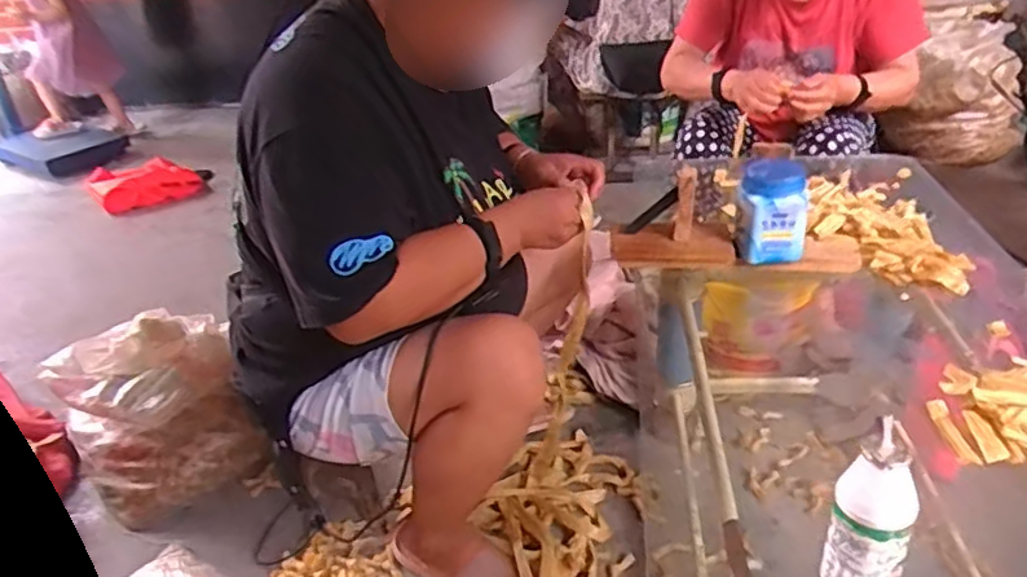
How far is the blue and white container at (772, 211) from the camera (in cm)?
97.9
